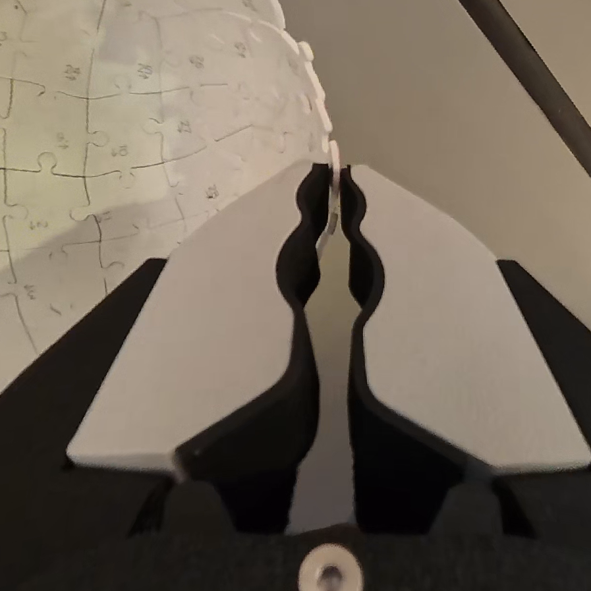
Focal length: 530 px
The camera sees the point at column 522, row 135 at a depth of 28.0 cm.
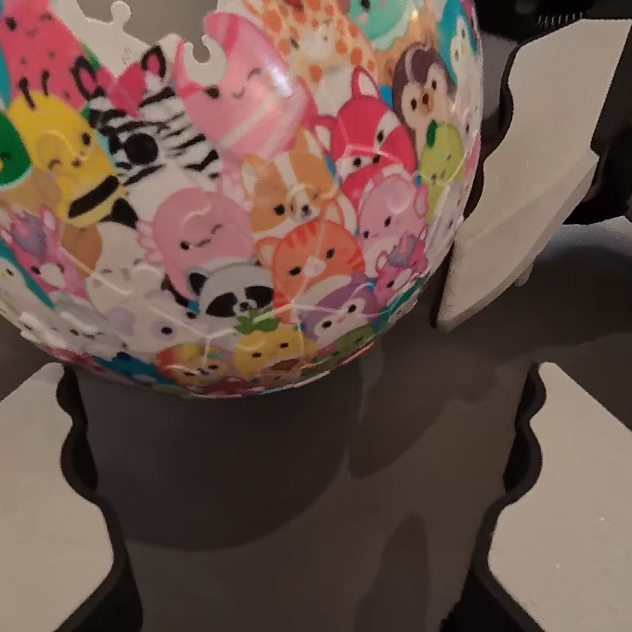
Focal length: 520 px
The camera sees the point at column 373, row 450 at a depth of 19.8 cm.
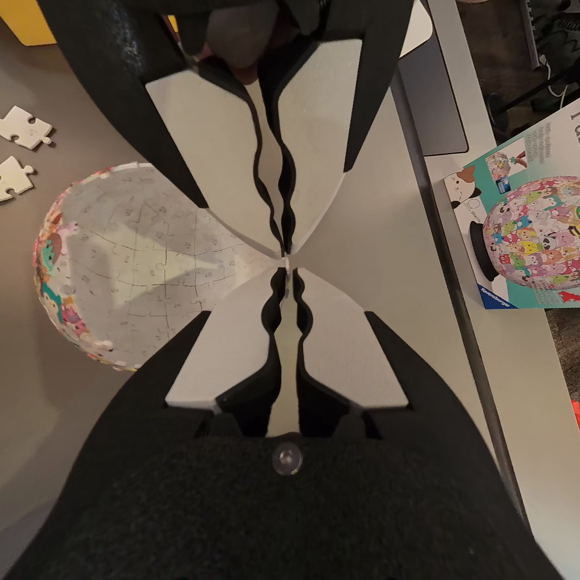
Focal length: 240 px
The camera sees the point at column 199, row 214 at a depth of 17.1 cm.
